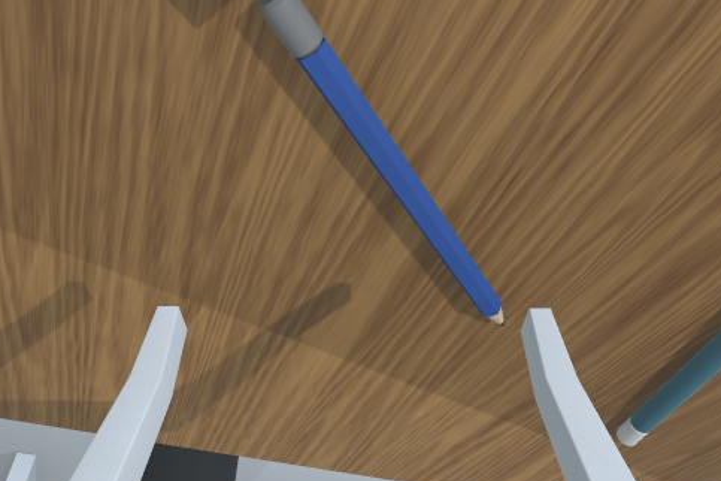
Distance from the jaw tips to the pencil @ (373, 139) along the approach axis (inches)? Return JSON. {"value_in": 1.5}
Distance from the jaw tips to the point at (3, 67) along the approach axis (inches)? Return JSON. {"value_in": 1.8}
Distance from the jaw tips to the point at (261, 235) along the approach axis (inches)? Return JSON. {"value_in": 1.8}
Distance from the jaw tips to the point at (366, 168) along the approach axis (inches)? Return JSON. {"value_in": 1.8}
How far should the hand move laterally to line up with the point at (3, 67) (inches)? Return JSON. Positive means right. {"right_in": -3.3}
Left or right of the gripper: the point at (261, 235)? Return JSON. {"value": "left"}
